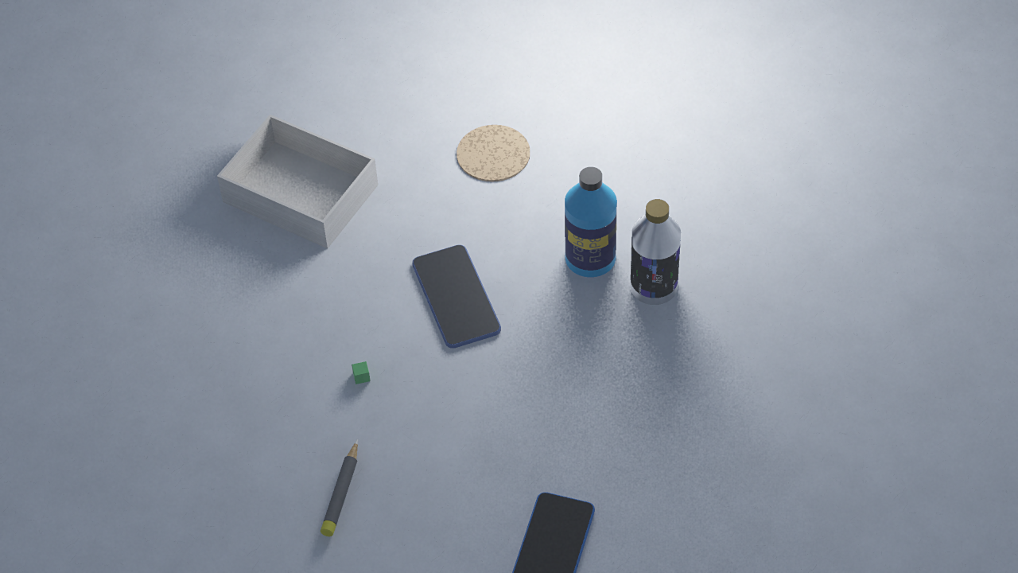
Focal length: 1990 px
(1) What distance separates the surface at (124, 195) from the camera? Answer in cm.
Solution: 277
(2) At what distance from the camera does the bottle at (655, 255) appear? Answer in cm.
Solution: 254
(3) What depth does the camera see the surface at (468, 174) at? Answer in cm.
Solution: 277
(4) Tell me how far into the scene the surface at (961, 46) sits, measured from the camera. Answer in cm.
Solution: 289
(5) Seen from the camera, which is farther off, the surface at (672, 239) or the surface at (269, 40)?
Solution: surface at (269, 40)
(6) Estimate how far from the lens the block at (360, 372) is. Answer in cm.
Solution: 255
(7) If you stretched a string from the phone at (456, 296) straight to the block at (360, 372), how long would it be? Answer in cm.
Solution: 18
